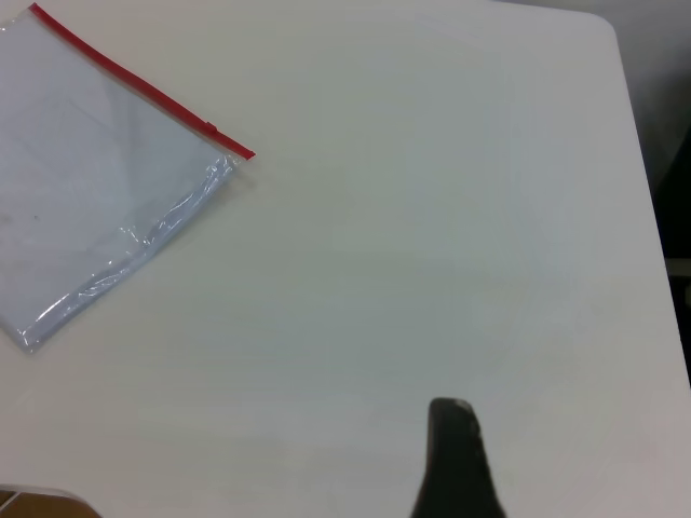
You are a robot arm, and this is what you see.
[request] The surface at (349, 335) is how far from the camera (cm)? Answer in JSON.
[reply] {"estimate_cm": 50.3}
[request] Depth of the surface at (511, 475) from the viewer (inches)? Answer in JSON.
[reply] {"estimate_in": 17.9}
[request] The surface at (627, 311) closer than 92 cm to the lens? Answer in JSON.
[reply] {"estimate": true}
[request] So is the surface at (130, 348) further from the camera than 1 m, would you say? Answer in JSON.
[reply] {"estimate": false}
